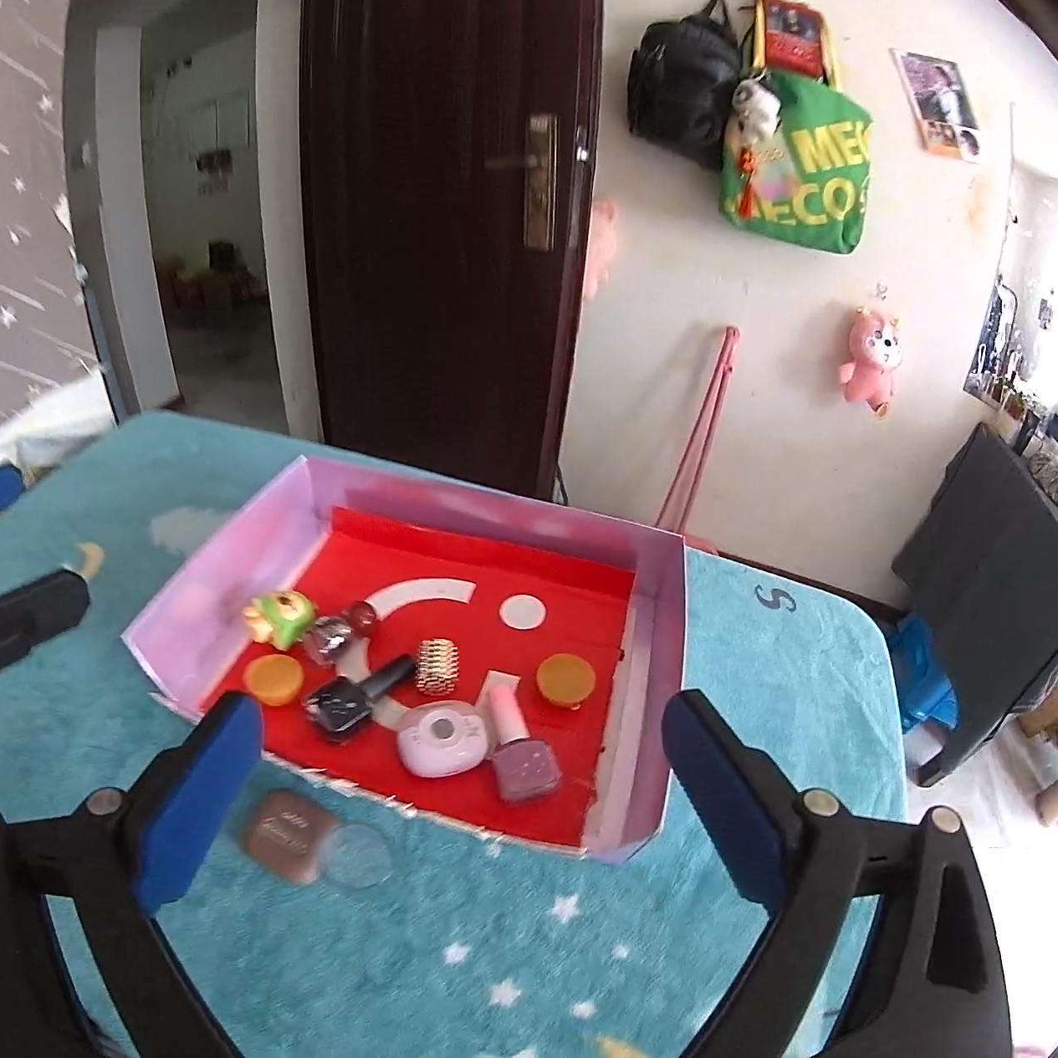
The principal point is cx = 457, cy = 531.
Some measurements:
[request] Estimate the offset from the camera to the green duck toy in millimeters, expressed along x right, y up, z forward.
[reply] (-118, -43, 321)
